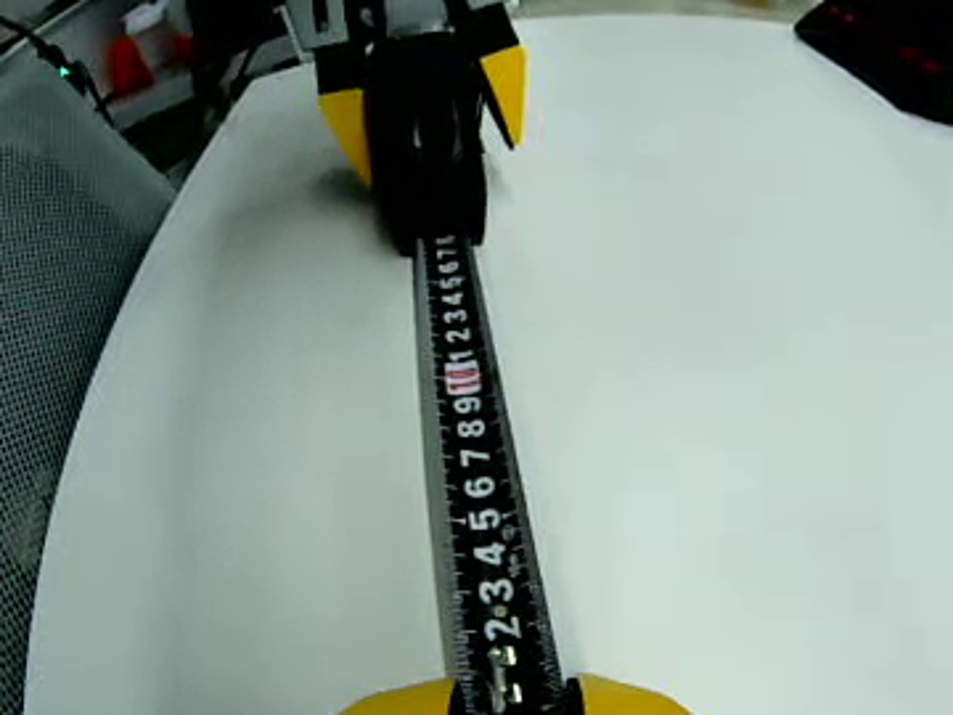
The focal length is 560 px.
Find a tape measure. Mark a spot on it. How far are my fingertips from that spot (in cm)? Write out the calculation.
Where the fingertips would meet: at (533, 657), depth ≈ 12.5 cm
Tape measure: at (504, 668), depth ≈ 11.9 cm
Ahead = object depth - fingertip depth = 11.9 - 12.5 = -0.6 cm
Right of the fingertips ≈ -0.7 cm
Down from the fingertips ≈ 0.0 cm
Total distance = √(ahead² + right² + down²) = √((-0.6)² + (-0.7)² + 0.0²) = 0.9 cm
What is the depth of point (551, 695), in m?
0.12
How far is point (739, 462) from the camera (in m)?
0.16
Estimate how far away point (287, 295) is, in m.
0.23
